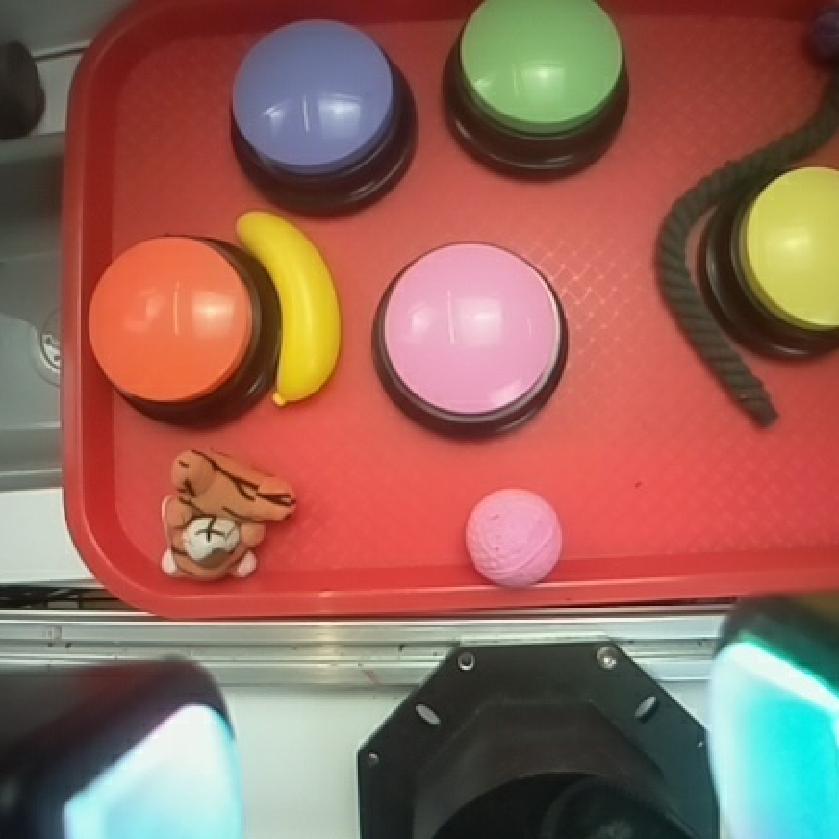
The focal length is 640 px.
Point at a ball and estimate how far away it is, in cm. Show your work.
Pixel: (512, 537)
Edges: (513, 489), (513, 587)
Size in pixels = 587 − 489 = 98 px
Physical size ≈ 4.0 cm
Distance from the camera = focal length × physical size ÷ size in pixels = 640 × 4.0 ÷ 98 = 26.1 cm
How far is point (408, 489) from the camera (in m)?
0.29
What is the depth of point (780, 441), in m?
0.29
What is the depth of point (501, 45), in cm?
26.6
